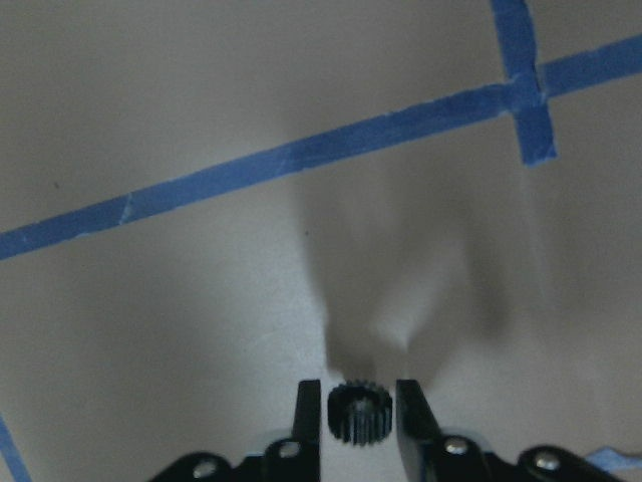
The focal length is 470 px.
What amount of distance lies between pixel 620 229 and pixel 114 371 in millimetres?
191

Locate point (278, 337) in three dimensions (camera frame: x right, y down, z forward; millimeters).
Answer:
(-17, 36, 173)

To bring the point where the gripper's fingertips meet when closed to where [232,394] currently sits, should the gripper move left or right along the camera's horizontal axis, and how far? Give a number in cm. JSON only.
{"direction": "left", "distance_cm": 4.7}

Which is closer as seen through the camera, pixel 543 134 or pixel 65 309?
pixel 543 134

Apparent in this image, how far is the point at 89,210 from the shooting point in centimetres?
17.4

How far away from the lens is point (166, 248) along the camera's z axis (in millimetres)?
172

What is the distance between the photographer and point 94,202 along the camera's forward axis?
17.3 centimetres

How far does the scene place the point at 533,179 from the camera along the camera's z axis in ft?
0.469

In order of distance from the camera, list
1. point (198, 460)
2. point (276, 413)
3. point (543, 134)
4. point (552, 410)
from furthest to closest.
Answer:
point (276, 413)
point (552, 410)
point (543, 134)
point (198, 460)

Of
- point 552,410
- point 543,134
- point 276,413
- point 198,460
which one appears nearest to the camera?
point 198,460

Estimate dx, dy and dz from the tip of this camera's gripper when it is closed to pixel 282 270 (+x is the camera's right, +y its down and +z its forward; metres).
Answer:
(-0.026, -0.047, 0.006)

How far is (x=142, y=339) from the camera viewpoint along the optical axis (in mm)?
184

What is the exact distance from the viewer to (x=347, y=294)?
0.536 ft

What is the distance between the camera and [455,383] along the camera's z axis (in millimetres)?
164

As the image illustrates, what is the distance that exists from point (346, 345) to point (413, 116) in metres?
0.082

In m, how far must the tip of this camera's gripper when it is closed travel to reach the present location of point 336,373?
0.016

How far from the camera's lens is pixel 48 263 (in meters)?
0.183

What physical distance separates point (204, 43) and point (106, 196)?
66 mm

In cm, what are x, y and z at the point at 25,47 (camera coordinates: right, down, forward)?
(-10.5, -6.8, 16.3)

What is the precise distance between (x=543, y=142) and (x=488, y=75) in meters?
0.026

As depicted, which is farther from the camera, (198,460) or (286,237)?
(286,237)

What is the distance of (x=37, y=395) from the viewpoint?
20.1 cm

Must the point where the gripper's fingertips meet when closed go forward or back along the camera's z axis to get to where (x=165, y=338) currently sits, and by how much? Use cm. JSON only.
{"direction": "forward", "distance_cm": 2.2}

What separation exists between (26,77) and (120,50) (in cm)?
3.9

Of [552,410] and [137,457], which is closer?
[552,410]

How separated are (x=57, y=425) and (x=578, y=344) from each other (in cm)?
21.1

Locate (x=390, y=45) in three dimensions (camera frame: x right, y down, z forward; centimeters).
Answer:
(2.0, -5.9, 14.1)
